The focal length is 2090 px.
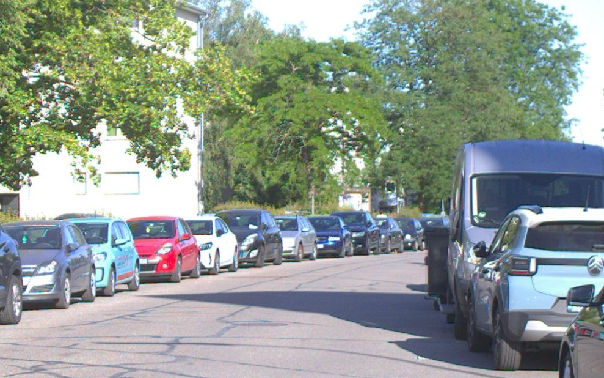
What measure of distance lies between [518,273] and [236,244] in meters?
31.4

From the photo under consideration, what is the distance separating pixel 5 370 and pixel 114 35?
45279mm

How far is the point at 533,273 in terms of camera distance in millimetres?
20075

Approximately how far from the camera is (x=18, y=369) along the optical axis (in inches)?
777

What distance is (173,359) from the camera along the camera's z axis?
68.6 feet

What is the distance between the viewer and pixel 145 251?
40.6 meters

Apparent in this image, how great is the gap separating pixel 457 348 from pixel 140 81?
1721 inches

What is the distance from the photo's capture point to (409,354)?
2190 centimetres

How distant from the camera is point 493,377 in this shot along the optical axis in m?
19.4

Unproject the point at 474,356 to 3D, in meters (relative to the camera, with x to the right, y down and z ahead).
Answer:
(1.79, 1.73, 21.83)

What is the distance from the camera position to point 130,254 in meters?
39.3

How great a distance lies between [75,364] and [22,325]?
7.63 meters

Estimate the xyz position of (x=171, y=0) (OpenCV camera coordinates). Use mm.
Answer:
(-4152, -5959, 66512)

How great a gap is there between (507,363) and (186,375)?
3.69 meters

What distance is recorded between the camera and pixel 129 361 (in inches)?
806

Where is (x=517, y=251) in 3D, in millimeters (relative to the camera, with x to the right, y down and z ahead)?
(2146, 623, 20994)

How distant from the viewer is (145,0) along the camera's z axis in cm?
6869
